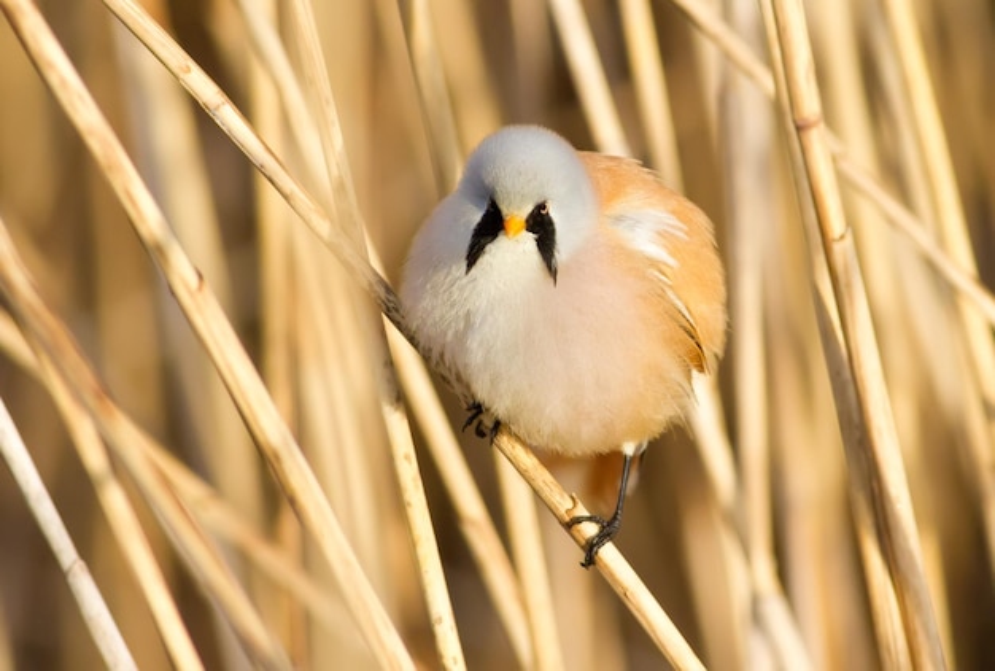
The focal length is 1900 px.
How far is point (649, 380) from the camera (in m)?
0.41
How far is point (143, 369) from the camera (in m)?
0.53
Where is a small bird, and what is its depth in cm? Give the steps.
Pixel: (566, 298)
Edge pixels: (480, 145), (646, 444)
Span in pixels = √((646 − 480)² + (444 − 145)²) = 342 px
Real span ≈ 7.0 cm
Depth = focal length × real span / span in pixels = 1900 × 7.0 / 342 = 38.9 cm
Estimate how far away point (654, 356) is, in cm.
40.8
